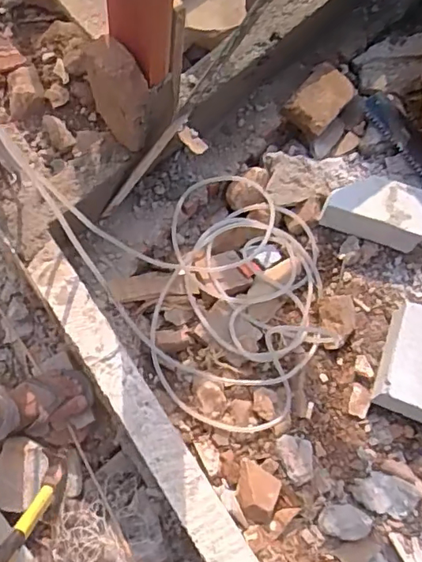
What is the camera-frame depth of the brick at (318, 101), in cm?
117.0
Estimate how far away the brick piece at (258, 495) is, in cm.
96.4
